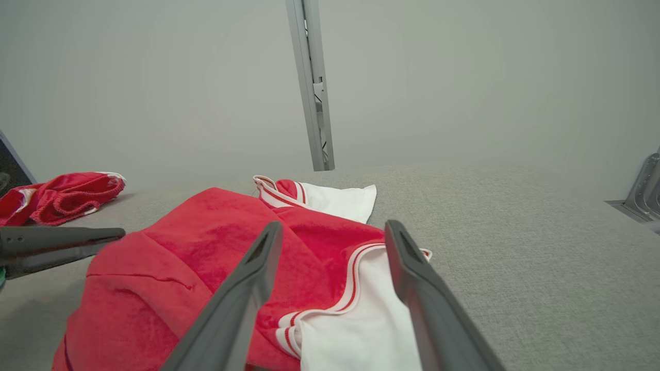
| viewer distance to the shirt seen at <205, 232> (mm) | 213 |
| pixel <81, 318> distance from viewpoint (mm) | 174 |
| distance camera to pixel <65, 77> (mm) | 666 |
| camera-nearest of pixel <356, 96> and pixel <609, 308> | pixel <609, 308> |
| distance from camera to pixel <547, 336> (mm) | 175 |
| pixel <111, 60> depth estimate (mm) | 647 |
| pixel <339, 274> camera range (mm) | 219 |
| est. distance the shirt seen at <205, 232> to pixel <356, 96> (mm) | 594 |
